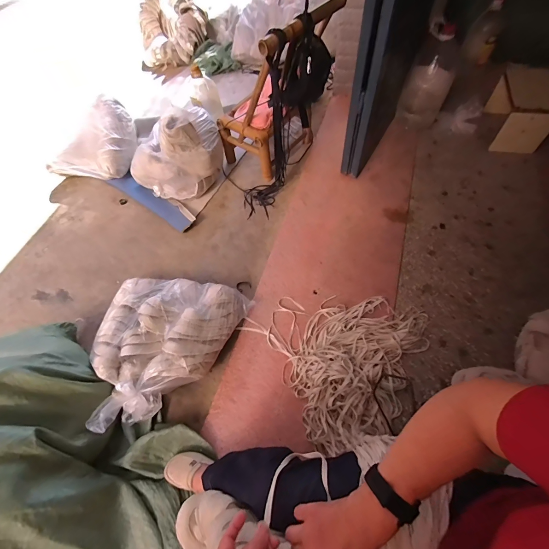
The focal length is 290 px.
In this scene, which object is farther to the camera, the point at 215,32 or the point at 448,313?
the point at 215,32

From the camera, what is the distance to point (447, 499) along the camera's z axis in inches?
15.44

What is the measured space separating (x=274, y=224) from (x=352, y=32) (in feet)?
3.60

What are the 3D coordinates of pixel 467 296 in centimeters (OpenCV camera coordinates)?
(70.7, 8.2, 105.5)

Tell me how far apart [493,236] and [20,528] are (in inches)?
67.40

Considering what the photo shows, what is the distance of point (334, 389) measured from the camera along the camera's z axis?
856 mm

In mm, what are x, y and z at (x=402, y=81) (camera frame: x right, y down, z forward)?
(636, -961, 1429)

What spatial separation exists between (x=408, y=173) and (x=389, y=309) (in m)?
0.78

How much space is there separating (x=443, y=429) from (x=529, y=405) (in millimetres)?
85

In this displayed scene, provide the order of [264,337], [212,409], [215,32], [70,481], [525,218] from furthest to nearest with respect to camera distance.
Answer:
[215,32]
[525,218]
[264,337]
[212,409]
[70,481]

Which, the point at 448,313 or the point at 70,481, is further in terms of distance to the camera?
the point at 448,313

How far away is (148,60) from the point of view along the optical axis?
7.069 feet

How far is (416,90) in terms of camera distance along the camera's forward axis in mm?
1421

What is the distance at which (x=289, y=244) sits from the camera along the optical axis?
3.867ft

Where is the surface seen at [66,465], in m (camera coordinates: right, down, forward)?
(-0.528, 0.483, 0.728)

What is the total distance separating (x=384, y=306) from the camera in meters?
1.03

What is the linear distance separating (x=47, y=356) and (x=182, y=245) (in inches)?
24.49

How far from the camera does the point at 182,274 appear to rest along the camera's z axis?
1.20m

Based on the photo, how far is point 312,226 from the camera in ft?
4.11

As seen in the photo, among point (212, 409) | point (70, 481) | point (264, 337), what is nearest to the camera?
point (70, 481)

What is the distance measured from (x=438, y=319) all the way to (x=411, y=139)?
3.305 ft

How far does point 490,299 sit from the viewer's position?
1.04m

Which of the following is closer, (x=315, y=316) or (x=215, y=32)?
(x=315, y=316)
